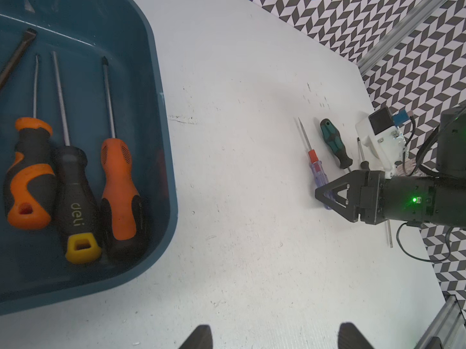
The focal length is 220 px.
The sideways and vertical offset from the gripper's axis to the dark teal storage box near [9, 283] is 6.8 inches to the left and 0.9 inches down.
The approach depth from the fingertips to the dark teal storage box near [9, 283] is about 1.8 inches.
